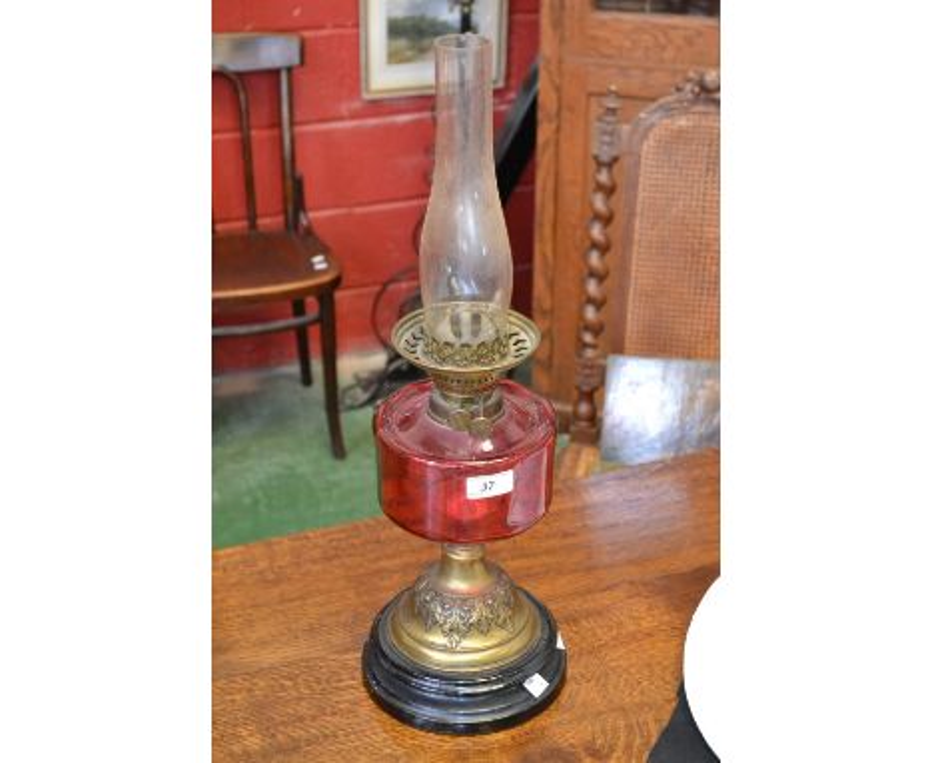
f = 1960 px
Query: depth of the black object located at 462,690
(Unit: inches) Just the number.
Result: 65.8
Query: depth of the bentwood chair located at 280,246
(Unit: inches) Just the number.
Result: 137.1
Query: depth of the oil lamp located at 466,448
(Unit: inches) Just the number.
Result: 64.0
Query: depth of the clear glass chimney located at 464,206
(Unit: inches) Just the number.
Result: 60.2
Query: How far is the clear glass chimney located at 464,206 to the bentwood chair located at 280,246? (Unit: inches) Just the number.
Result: 78.1
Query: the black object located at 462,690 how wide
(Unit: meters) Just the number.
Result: 0.169
